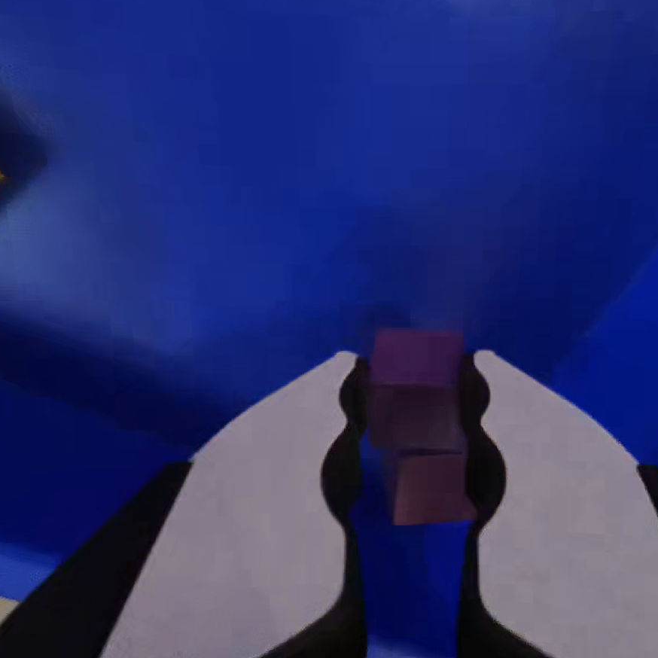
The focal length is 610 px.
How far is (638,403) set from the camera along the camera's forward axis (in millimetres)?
149

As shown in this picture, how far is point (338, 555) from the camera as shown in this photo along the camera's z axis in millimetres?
75

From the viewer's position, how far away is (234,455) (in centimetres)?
9.7

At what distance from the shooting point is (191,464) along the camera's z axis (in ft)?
0.31

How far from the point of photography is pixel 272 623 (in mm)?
67

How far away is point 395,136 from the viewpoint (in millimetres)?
150

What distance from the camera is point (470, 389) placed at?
114mm
